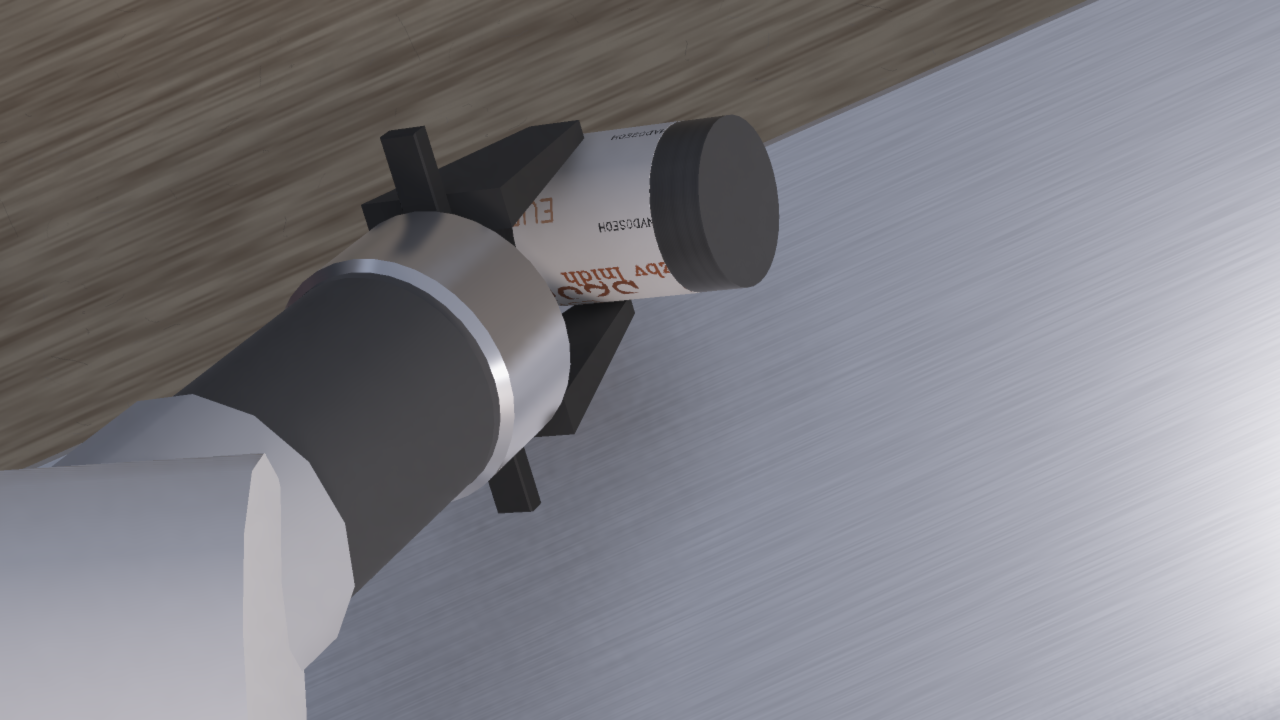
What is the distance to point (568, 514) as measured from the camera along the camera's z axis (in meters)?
1.03

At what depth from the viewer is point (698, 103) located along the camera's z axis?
1786 mm

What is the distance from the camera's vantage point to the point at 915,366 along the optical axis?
1030mm

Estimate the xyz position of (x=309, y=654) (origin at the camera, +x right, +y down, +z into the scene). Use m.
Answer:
(-0.073, 0.065, 0.636)

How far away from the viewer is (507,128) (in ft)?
5.86

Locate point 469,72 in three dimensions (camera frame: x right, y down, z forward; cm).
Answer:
(-10.6, -17.9, 178.9)

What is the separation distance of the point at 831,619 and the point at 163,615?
49.7 cm

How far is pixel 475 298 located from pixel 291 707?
0.424 ft

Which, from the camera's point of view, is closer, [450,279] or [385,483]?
[385,483]

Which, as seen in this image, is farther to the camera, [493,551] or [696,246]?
[493,551]

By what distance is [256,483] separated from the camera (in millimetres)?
585

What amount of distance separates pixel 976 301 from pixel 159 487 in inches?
19.95

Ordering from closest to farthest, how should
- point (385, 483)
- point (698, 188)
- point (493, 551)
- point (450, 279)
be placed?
point (385, 483) → point (450, 279) → point (698, 188) → point (493, 551)

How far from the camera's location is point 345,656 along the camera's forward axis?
3.356 ft

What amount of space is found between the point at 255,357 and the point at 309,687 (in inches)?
14.84

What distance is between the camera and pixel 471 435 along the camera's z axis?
693 millimetres

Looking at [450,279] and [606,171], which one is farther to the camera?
[606,171]

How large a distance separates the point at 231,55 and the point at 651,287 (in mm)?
1051

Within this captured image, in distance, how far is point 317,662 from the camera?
1023mm

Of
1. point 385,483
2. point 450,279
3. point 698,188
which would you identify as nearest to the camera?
point 385,483

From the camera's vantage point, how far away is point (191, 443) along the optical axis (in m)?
0.62

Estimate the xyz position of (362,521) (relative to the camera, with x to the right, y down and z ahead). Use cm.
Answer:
(-6.3, 3.7, 64.9)

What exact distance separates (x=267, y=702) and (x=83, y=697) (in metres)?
0.04
